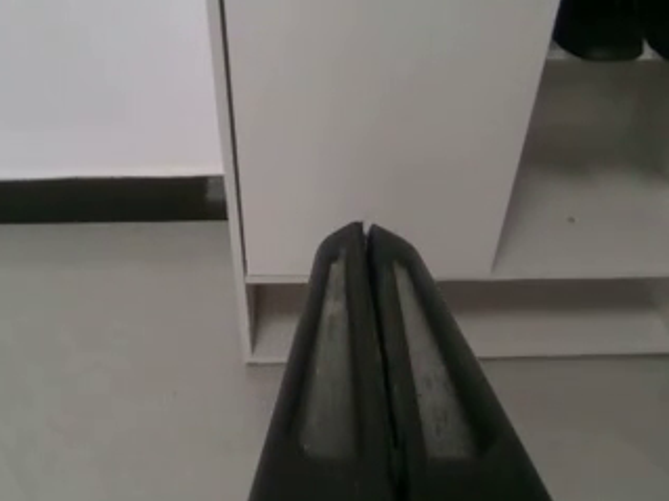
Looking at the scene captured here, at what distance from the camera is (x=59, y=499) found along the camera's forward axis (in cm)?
63.3

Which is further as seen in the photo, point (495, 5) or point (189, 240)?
point (189, 240)

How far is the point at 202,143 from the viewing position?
2.803 feet

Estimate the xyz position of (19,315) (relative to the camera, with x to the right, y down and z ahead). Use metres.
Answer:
(-0.372, 0.077, 0.794)

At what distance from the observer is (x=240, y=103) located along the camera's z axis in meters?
0.519

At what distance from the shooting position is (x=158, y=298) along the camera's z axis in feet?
2.678

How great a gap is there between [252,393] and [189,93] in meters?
0.356

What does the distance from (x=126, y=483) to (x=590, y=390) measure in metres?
0.494

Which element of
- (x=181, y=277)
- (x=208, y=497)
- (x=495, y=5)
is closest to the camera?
(x=495, y=5)

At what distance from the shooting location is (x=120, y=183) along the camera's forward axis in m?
0.874

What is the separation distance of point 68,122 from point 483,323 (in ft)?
1.786

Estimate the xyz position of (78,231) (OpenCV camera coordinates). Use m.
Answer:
(-0.335, -0.024, 0.887)

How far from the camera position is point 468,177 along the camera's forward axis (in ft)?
1.932

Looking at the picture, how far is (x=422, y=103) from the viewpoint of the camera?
536mm

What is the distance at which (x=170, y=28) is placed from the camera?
75.6 cm

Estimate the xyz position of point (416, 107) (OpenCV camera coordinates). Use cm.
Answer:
(6.2, -11.0, 53.8)

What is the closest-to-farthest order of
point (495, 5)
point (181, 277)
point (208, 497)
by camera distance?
point (495, 5) → point (208, 497) → point (181, 277)

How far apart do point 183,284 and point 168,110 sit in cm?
20.9

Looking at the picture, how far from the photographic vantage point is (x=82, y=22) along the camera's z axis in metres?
0.746

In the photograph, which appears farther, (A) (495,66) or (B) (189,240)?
(B) (189,240)

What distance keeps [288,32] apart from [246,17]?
0.031m

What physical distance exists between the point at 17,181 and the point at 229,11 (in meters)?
0.520
